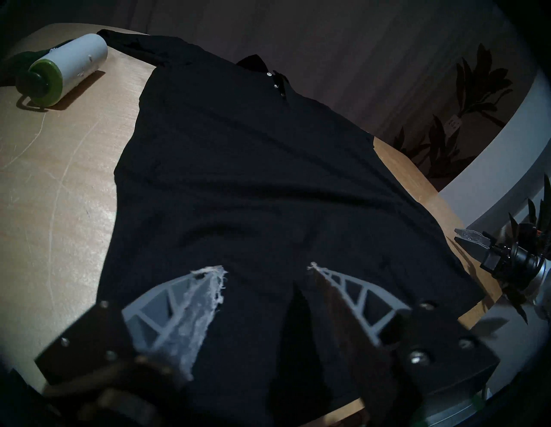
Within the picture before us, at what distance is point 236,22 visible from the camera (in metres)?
0.808

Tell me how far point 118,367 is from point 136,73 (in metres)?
0.309

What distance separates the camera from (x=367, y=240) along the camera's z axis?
0.707 ft

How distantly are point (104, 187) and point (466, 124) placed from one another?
163.5 cm

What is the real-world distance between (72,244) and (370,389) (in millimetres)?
144

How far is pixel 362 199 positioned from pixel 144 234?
0.239 metres

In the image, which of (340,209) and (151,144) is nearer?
(151,144)

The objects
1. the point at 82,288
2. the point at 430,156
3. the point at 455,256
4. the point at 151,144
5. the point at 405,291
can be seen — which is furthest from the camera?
the point at 430,156

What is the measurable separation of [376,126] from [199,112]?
4.663 feet

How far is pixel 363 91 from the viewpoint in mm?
1133

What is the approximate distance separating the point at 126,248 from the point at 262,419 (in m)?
0.107

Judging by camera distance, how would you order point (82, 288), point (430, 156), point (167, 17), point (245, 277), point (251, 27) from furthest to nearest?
point (430, 156), point (251, 27), point (167, 17), point (245, 277), point (82, 288)

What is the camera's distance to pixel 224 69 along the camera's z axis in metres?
0.363

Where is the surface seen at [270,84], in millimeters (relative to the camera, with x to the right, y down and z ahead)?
(-5, -273, 429)

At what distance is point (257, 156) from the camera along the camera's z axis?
21.4 centimetres

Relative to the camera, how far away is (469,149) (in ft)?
3.583

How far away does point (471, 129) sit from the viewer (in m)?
1.026

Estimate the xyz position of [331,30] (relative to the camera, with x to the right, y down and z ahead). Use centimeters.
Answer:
(28.7, -88.8, 88.6)

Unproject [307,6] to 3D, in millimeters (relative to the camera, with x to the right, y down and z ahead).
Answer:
(161, -941, 798)

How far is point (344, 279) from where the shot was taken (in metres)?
0.101

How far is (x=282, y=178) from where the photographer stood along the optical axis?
0.208 meters

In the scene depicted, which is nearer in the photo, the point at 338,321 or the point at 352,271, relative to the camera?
the point at 338,321

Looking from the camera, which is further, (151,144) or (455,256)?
(455,256)
